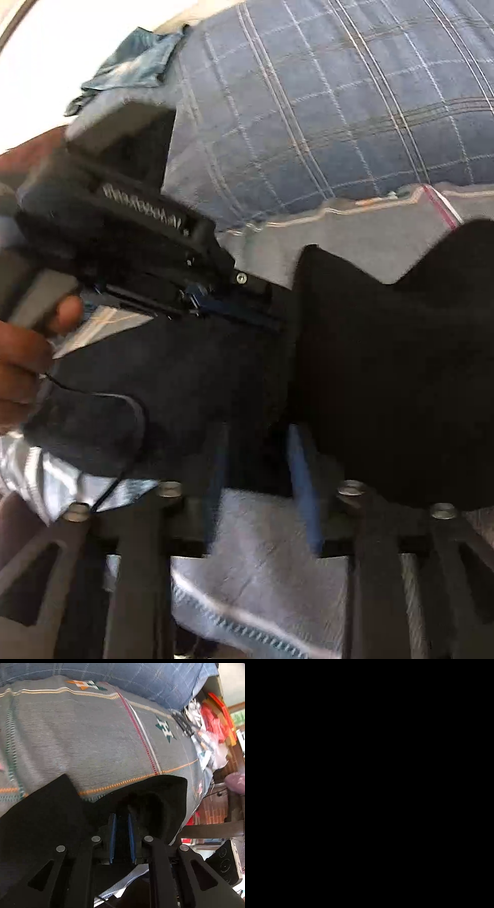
**Question:** How far does the black soft-fabric pants near (39, 823) sit from the spot at (51, 841) (inches)? A rough figure will do.
**Answer:** Roughly 1 inch.

**Question:** Which one's nearer, the black soft-fabric pants near (39, 823) or the spot at (52, 720)?
**Answer:** The black soft-fabric pants near (39, 823).

**Question:** does the spot at (38, 801) sit closer to the lens than the spot at (60, 708) does
**Answer:** Yes.

**Question:** Nearer to camera: the spot at (205, 711), or the spot at (51, 841)?
**Answer:** The spot at (51, 841).

